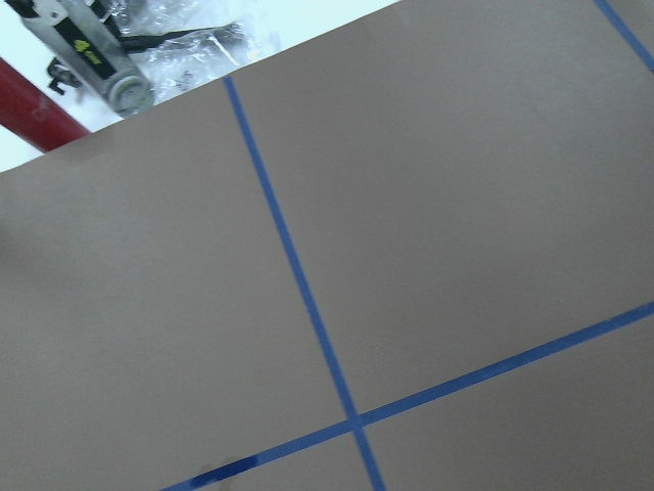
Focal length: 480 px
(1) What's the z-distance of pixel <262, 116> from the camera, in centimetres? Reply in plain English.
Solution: Depth: 51.1 centimetres.
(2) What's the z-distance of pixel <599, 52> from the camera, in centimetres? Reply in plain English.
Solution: Depth: 47.1 centimetres.
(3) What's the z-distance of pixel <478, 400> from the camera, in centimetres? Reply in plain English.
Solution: Depth: 39.2 centimetres.
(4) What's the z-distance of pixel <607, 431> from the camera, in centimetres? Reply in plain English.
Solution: Depth: 37.1 centimetres.
